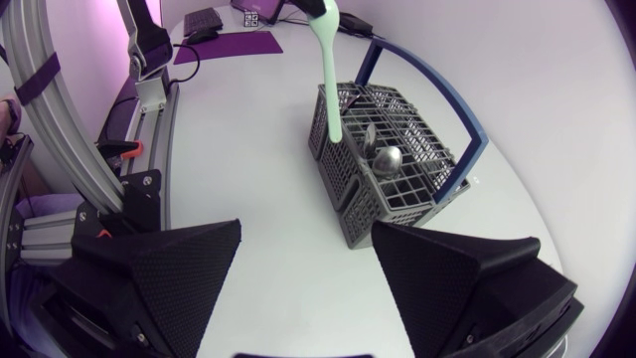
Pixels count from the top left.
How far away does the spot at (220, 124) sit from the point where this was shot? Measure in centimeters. Roughly 40.7 centimeters.
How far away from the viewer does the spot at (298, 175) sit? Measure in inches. Somewhere near 14.2 inches.
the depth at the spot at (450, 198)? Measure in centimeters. Looks like 22.7 centimeters.
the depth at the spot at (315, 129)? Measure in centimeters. Roughly 36.3 centimeters from the viewpoint.
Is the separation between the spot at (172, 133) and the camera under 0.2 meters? nope
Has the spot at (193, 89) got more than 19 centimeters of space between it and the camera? yep
